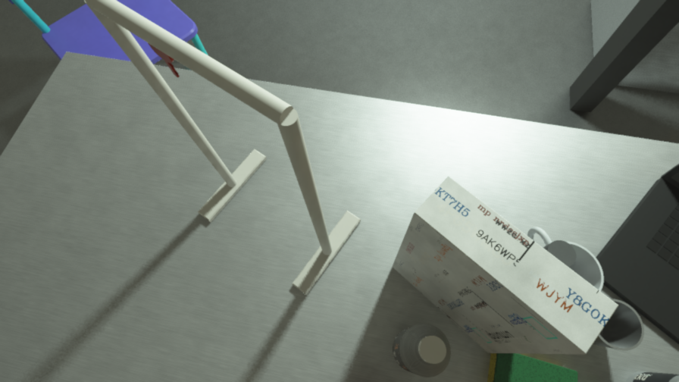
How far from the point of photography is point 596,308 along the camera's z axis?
1.142 ft

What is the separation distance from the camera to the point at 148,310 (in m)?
0.635

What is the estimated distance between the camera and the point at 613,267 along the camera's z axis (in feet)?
2.024

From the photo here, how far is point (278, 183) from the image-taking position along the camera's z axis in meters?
0.716

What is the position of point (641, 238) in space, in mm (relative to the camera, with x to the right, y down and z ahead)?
(508, 80, 633)

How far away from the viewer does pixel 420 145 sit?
734mm

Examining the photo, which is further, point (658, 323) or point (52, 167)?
point (52, 167)

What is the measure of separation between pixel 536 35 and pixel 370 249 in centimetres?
174.4

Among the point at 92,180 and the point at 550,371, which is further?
the point at 92,180

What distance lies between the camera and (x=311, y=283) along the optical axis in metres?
0.629

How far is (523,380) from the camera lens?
21.24 inches

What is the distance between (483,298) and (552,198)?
0.356 m

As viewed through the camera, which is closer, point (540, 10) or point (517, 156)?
point (517, 156)

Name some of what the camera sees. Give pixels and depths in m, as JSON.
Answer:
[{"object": "box", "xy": [498, 279], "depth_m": 0.362}]

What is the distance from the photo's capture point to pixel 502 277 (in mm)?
363

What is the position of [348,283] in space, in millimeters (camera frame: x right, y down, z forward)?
(16, 157, 637)

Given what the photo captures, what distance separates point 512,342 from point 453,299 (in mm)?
86

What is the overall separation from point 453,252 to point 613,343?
0.357m
